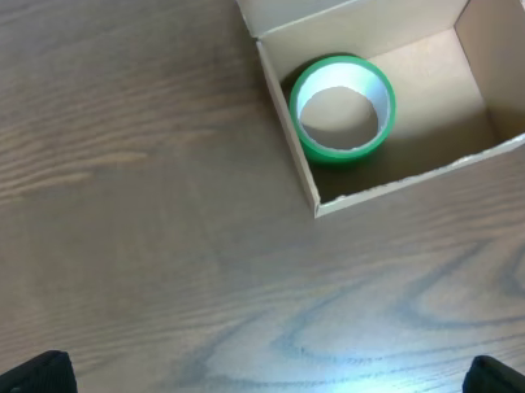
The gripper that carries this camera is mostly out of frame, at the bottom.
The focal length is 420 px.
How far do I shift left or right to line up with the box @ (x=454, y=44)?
Right 180 millimeters.
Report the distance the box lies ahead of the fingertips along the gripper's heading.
366 millimeters.
